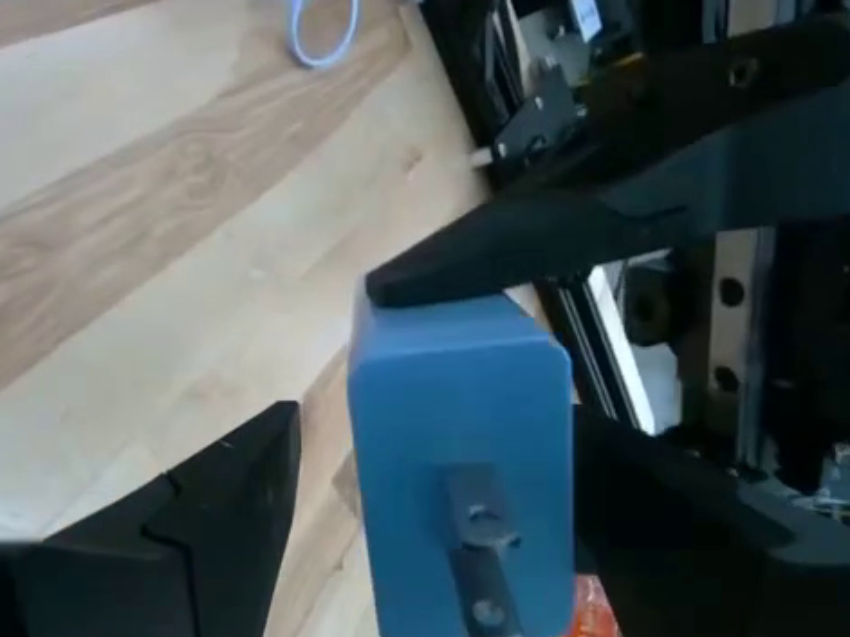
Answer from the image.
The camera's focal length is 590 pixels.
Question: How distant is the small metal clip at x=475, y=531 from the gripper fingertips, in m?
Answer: 0.04

